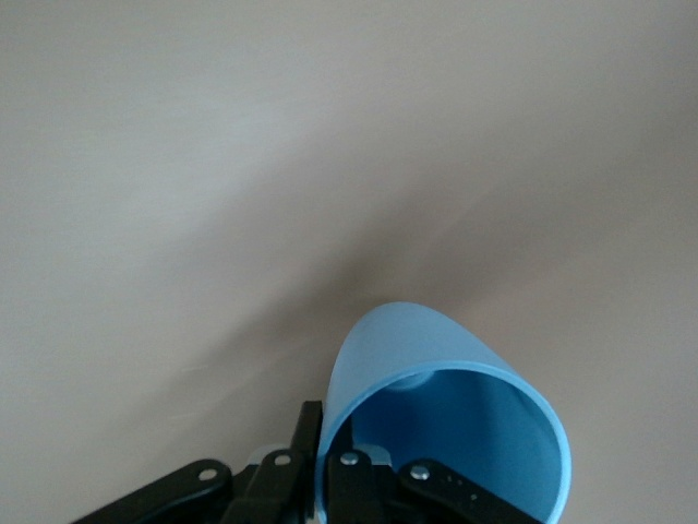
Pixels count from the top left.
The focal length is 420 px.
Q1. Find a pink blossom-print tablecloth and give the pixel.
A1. I can't tell, because I don't see any pink blossom-print tablecloth.

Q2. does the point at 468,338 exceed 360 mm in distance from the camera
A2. no

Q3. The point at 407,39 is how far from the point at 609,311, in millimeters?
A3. As the crow flies, the point at 609,311 to the point at 407,39 is 223 mm.

